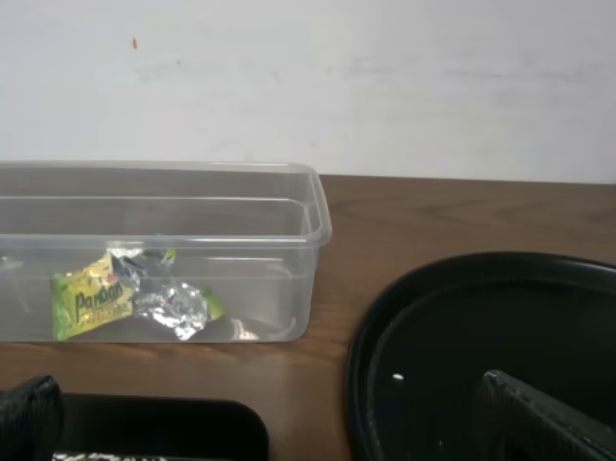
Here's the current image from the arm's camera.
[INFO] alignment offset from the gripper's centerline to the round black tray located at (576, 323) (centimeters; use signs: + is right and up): (25.2, -14.3)
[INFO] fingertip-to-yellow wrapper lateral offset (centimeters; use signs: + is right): -12.3
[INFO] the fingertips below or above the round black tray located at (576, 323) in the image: below
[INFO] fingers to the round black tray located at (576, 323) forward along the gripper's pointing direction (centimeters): 21.9
